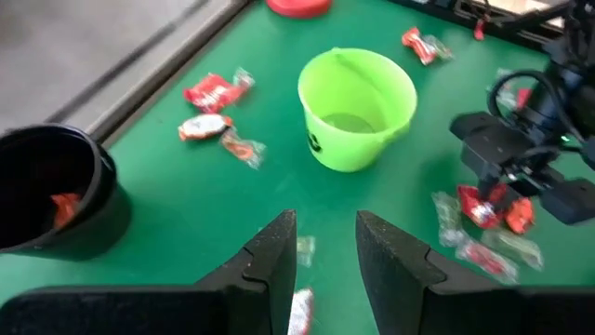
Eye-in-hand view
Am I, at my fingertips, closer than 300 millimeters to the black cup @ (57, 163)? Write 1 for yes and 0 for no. 0
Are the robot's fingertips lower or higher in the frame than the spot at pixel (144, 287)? higher
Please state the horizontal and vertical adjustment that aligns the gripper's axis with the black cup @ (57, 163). left 324 millimeters, then down 67 millimeters
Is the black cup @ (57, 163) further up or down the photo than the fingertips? up
